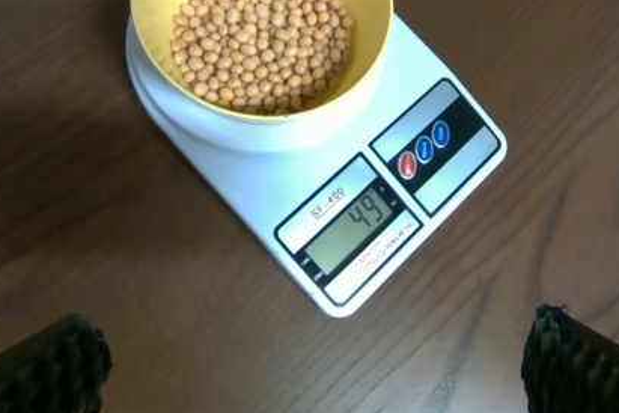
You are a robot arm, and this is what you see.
gripper has to go right for the pale-yellow bowl near (x=259, y=11)?
No.
How far past the fingertips, in the pointing direction, is the white scale near (x=437, y=186) in centimetres? Number only.
18
The gripper needs to line up with the white scale near (x=437, y=186); what side-to-side move does that take in centimetres? Number only. Count right as positive.
7
What's the tool-frame vertical offset between the gripper's line and the pale-yellow bowl near (x=259, y=11) in centimetres? Number only. Positive means down.
-3
